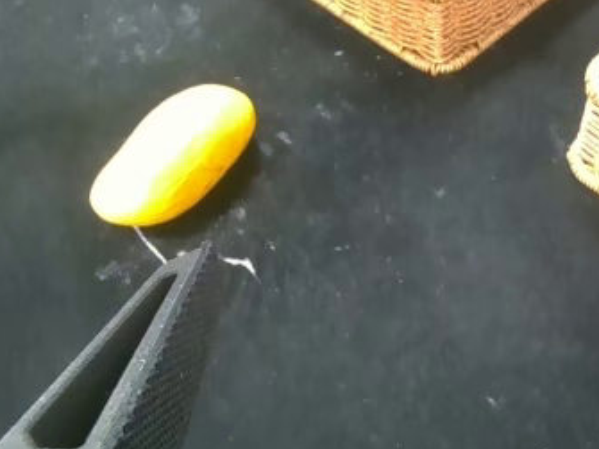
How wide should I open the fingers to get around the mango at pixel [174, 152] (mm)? ~61mm
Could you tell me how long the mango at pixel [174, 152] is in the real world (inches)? ~4.7in
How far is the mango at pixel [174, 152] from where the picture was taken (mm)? ~360mm
